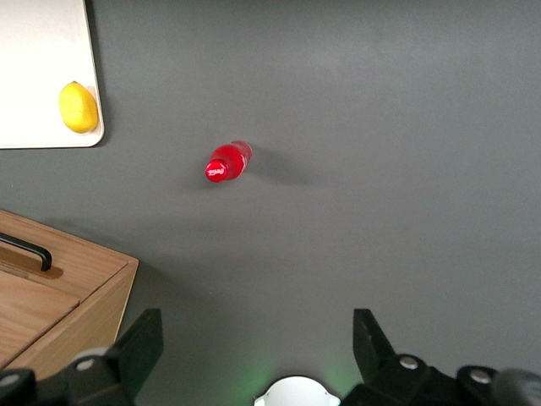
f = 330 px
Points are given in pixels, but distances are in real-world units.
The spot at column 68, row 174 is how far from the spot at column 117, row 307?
26.6 centimetres.
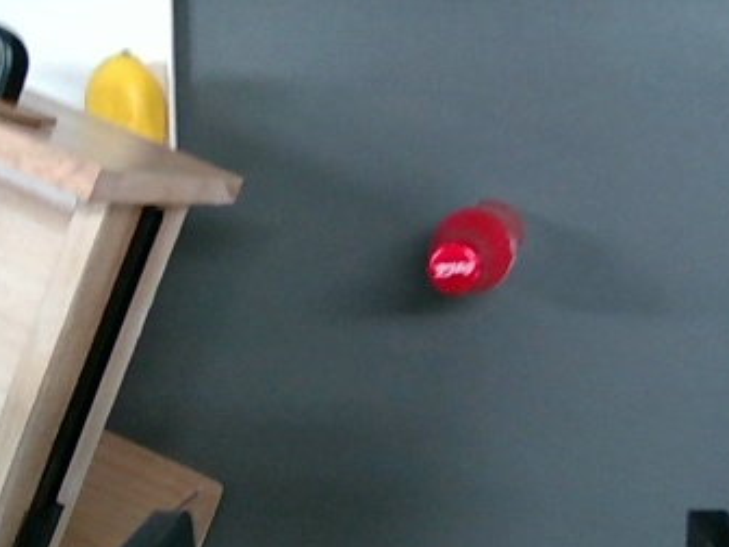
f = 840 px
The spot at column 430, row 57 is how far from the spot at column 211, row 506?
38.0 centimetres.
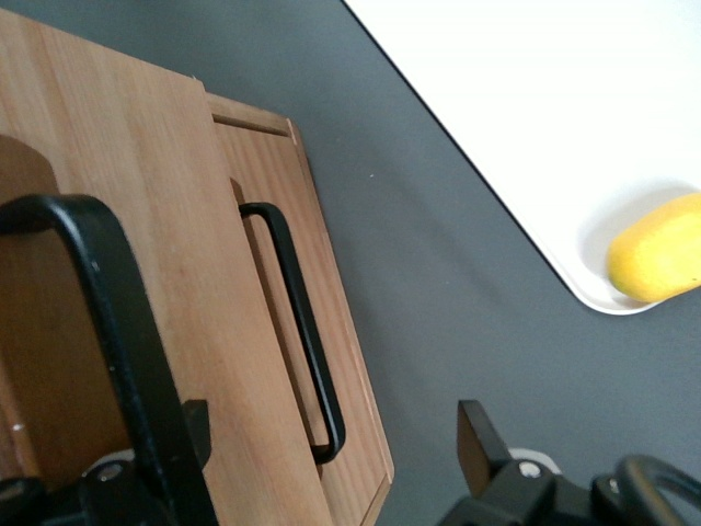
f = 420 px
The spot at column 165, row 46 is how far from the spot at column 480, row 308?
38.9 centimetres.
